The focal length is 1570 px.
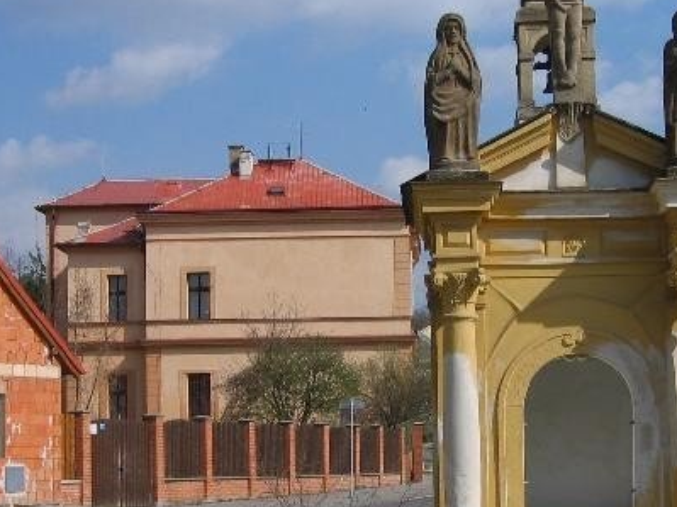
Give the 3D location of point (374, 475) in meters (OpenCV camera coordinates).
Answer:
(1.07, 6.70, 47.10)

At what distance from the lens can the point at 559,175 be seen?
50.4ft

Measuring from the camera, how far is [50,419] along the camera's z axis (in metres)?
36.8

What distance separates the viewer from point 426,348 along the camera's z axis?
71.0m

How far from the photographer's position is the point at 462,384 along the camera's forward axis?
14.7m

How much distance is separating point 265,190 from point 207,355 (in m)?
6.94

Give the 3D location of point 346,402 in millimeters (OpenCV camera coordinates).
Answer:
(263, 4637, 48599)

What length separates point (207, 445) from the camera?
1614 inches

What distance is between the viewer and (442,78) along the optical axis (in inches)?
589

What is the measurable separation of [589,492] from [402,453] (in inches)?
1254

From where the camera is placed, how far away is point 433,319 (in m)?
14.9

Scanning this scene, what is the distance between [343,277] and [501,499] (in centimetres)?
4461

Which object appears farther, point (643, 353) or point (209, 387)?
point (209, 387)

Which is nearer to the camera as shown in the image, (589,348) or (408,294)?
(589,348)

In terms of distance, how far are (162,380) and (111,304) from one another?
4.21 metres

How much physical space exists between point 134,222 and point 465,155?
49967 mm

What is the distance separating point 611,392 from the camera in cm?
1721

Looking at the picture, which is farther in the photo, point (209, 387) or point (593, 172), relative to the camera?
point (209, 387)

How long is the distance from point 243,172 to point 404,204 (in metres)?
48.2

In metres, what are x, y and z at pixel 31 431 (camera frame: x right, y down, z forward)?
(-7.10, 4.12, 36.22)

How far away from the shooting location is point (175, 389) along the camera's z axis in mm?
59786
